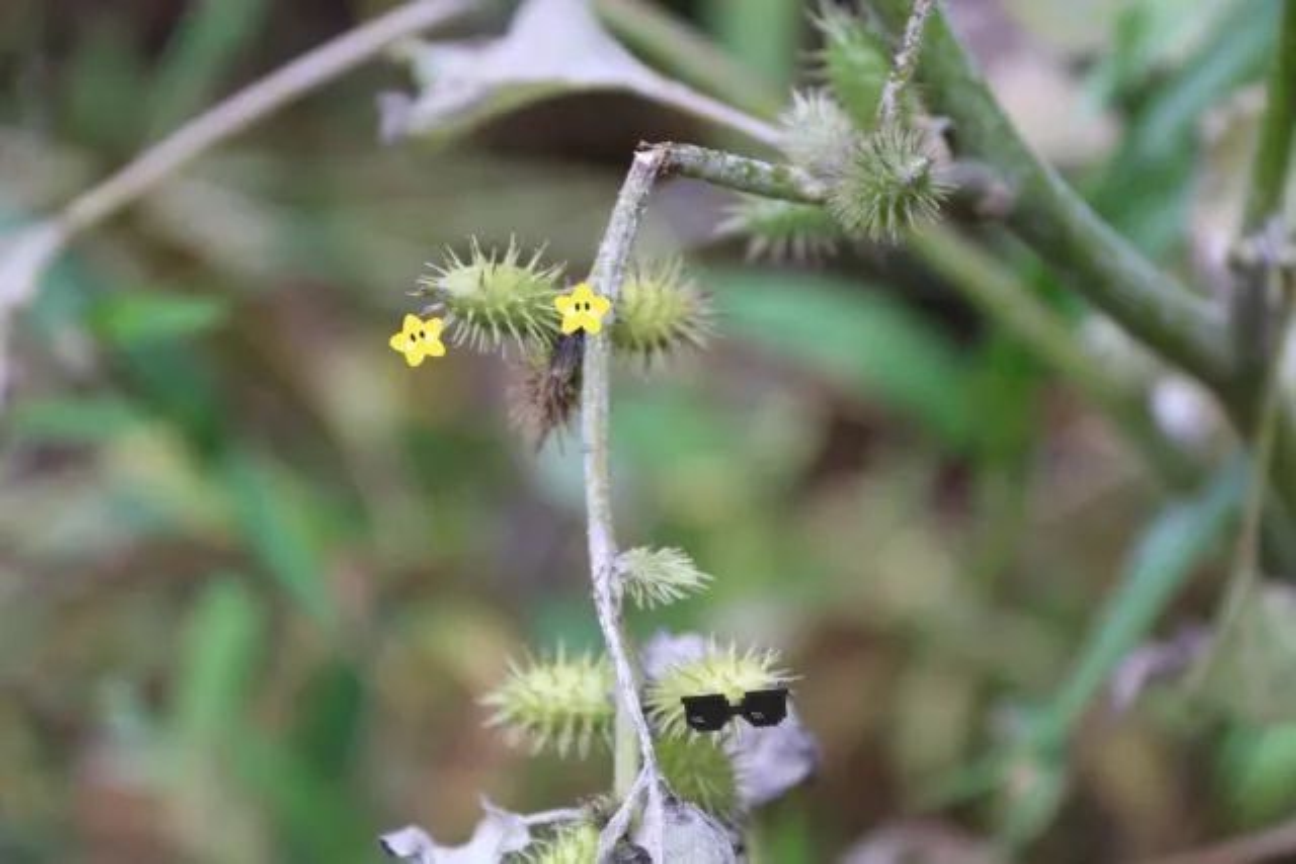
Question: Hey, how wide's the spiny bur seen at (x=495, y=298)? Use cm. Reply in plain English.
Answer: Maybe 1.5 centimeters.

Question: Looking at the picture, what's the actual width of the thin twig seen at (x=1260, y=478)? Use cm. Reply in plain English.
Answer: About 0.3 centimeters across.

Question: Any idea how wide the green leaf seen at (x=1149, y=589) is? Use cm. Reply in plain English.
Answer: That'd be about 1.1 centimeters.

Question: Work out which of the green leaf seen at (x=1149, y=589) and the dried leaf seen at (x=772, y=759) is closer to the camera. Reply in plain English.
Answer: It's the dried leaf.

